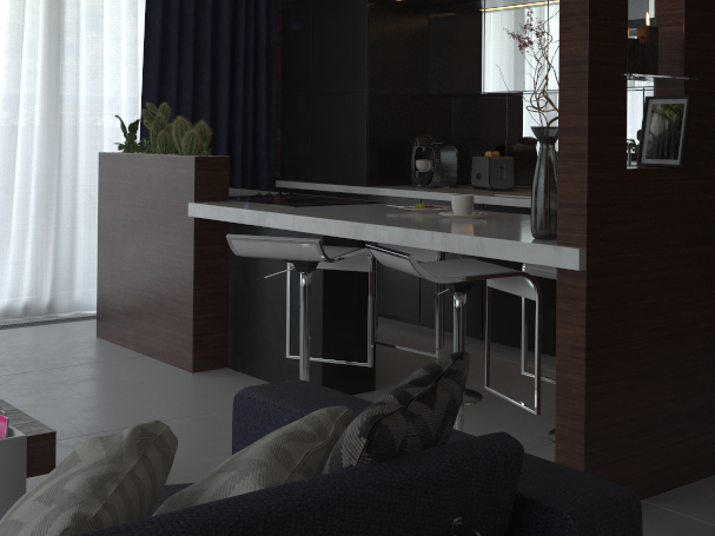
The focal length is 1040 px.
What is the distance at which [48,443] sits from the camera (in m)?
2.63

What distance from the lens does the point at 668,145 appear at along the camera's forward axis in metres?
3.14

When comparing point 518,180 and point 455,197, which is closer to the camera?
point 455,197

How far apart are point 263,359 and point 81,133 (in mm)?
2317

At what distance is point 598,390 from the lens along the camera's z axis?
2986mm

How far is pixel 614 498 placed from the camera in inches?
67.0

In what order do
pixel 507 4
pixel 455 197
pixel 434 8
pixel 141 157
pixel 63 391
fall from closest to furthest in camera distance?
pixel 455 197, pixel 63 391, pixel 141 157, pixel 507 4, pixel 434 8

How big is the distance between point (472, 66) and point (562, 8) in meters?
3.17

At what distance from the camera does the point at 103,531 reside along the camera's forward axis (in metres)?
1.27

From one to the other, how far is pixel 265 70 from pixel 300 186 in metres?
0.82

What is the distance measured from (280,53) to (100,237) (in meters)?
1.99

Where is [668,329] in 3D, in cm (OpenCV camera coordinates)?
(94, 18, 316)

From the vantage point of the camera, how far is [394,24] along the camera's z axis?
614cm

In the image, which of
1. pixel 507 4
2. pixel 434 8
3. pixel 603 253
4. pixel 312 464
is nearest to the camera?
pixel 312 464

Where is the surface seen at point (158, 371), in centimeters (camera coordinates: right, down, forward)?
(-89, 45, 480)

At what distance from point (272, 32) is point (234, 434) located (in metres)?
4.80

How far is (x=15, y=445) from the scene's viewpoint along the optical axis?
2.58 meters

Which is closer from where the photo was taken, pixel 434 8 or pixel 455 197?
pixel 455 197

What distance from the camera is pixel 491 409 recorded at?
4.16 metres

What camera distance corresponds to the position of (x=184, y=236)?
476 centimetres

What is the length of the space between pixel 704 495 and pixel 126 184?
3172 mm

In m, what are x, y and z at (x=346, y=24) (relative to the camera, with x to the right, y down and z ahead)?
(-0.07, -1.47, 6.19)
